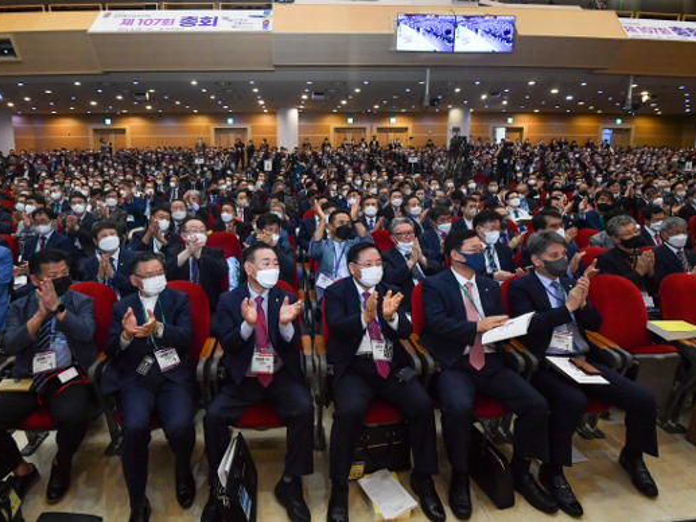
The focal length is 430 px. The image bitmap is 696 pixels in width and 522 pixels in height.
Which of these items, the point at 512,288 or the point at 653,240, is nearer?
the point at 512,288

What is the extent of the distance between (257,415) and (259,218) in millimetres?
2102

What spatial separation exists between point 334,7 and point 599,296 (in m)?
13.3

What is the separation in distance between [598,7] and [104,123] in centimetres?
2705

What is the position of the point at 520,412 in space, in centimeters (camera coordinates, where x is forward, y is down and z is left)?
(230, 82, -93)

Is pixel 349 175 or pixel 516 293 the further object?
pixel 349 175

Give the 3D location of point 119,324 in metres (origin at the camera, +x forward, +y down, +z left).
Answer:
(2.43, 0.37, 1.31)

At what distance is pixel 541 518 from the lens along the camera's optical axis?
7.31 ft

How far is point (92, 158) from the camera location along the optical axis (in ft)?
64.3

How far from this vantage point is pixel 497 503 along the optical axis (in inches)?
89.3

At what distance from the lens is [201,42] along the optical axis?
13.2 meters

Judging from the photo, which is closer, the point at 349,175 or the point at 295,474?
the point at 295,474

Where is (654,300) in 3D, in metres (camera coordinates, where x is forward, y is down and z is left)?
(3.62, 0.34, -2.60)

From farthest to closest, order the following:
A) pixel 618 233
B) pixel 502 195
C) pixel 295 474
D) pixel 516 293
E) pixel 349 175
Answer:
pixel 349 175
pixel 502 195
pixel 618 233
pixel 516 293
pixel 295 474

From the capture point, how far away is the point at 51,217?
467 centimetres

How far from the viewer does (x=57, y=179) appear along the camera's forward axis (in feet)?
40.2

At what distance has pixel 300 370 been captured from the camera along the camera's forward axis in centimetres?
250

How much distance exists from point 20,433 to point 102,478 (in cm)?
93

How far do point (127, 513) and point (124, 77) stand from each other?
53.8ft

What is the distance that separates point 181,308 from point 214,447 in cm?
85

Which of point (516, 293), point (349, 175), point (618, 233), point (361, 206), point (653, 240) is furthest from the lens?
point (349, 175)

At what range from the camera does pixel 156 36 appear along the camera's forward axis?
12.9 m

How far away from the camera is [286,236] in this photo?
4522 millimetres
